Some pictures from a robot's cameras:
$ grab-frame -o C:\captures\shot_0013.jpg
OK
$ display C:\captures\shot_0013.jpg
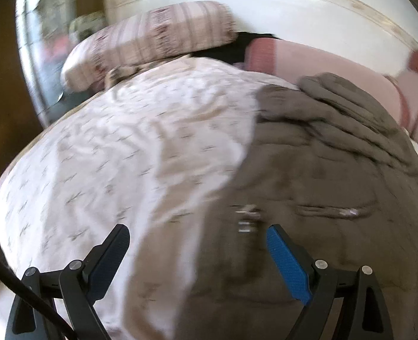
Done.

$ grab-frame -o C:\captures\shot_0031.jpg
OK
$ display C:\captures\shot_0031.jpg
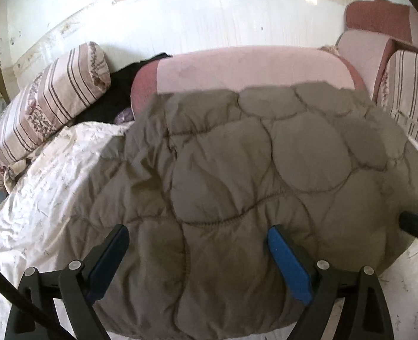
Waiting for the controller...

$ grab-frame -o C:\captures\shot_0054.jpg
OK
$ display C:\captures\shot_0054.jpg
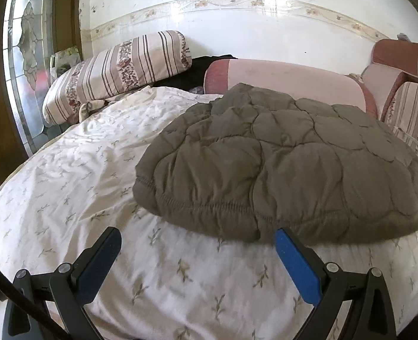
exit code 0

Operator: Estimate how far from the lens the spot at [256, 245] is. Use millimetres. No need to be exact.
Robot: 182 mm
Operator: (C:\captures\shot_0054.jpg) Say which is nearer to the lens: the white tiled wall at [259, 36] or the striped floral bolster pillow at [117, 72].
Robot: the striped floral bolster pillow
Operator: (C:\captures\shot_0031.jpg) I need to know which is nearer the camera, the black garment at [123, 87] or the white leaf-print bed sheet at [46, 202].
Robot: the white leaf-print bed sheet
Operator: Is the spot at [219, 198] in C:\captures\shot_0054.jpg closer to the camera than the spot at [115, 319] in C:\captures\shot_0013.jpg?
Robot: no
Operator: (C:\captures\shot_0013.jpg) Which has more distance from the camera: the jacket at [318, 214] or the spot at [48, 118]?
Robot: the spot at [48, 118]
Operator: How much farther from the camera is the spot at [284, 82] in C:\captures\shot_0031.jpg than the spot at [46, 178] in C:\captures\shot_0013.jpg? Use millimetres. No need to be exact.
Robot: 223 mm
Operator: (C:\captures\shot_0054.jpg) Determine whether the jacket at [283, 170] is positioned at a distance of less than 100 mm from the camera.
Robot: no
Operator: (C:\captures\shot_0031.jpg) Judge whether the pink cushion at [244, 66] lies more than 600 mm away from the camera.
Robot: no
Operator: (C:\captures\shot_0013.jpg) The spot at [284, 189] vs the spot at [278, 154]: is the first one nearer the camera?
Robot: yes
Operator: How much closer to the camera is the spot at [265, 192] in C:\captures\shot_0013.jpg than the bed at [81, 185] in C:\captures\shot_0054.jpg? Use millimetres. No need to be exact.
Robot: 91 mm
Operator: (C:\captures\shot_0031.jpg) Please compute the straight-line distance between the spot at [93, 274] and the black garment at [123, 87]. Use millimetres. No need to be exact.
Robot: 602 mm
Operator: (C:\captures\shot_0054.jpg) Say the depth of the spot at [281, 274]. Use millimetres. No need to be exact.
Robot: 150 mm
